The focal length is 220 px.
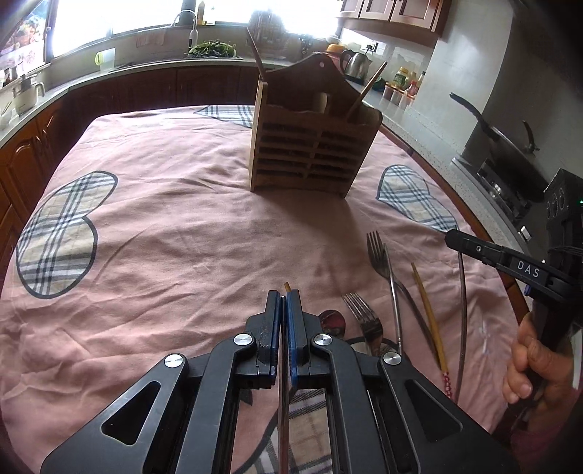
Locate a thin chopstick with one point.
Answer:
(287, 286)

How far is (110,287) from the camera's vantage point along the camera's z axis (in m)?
0.158

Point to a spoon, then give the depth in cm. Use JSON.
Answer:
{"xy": [331, 322], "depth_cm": 17.7}

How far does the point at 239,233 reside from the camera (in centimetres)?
23.2

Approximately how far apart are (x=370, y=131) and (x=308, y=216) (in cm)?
13.3

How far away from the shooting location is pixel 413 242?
0.938ft

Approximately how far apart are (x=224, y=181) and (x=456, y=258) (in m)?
0.371

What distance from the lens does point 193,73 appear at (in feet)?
2.936

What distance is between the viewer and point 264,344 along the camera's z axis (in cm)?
7.1

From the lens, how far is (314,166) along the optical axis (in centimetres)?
27.3

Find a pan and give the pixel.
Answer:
(510, 155)

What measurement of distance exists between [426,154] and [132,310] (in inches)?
26.11

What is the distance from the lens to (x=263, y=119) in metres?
0.212

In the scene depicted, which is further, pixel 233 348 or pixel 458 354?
pixel 458 354

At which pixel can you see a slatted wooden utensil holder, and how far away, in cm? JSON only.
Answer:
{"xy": [309, 145], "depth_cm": 24.5}

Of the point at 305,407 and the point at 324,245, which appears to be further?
the point at 324,245

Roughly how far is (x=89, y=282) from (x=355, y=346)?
255 mm

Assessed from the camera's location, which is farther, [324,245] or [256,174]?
[256,174]

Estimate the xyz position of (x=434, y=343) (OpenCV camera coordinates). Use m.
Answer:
(0.171, 0.116, 0.187)

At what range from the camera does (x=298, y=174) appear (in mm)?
279

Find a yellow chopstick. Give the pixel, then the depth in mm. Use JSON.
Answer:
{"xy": [430, 317], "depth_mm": 204}

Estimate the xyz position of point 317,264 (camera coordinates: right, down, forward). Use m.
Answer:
(0.037, 0.025, 0.228)
